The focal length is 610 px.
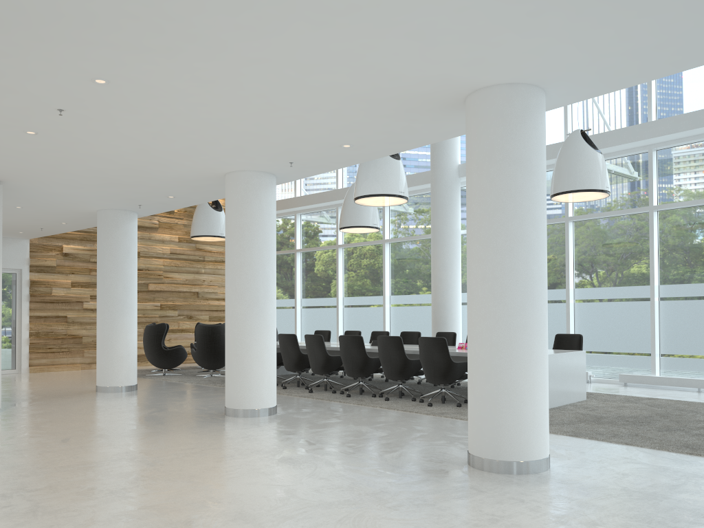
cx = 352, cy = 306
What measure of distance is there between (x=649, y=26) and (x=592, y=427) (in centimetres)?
431

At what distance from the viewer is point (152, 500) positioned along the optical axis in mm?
4139

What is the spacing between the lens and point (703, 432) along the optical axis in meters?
6.45

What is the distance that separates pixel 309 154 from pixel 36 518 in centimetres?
462

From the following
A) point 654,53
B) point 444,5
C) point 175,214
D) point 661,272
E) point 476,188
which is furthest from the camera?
point 175,214

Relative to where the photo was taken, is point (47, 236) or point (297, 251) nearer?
point (47, 236)

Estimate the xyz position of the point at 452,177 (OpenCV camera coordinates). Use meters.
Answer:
(2.16, -2.78, 13.19)

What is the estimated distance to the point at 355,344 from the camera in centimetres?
940

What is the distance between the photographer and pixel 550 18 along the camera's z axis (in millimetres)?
3814

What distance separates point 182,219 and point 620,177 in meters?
11.1

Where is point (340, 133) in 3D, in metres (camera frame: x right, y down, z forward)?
(-0.11, -1.75, 6.14)

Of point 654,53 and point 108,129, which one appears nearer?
point 654,53

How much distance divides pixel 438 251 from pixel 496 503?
9.54 m

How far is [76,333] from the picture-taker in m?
14.8

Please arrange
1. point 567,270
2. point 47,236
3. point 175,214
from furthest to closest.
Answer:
point 175,214 → point 47,236 → point 567,270

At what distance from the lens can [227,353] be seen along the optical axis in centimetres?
777

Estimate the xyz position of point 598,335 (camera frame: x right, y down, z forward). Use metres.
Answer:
(4.70, 0.55, 11.64)

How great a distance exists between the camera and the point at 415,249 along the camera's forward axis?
14.8m

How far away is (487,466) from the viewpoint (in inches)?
192

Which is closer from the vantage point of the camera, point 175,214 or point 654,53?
point 654,53

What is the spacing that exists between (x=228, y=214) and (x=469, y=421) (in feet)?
14.0

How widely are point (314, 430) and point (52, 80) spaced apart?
4179 mm

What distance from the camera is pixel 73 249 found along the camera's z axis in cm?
1479
